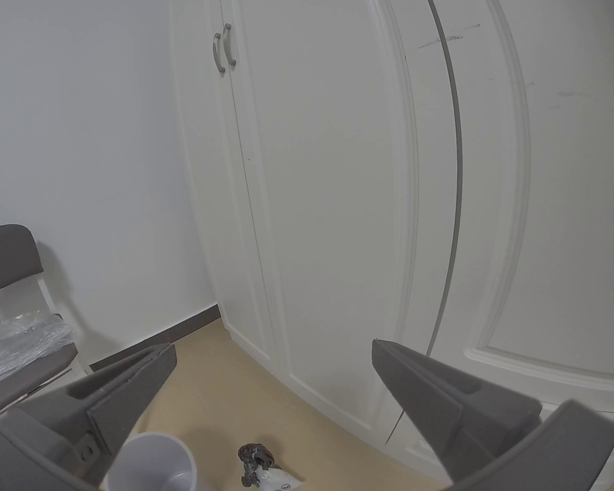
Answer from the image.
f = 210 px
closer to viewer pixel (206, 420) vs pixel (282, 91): pixel (282, 91)
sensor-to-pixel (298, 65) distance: 0.272 m
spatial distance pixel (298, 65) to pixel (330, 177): 0.187 m
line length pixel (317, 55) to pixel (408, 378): 0.367 m
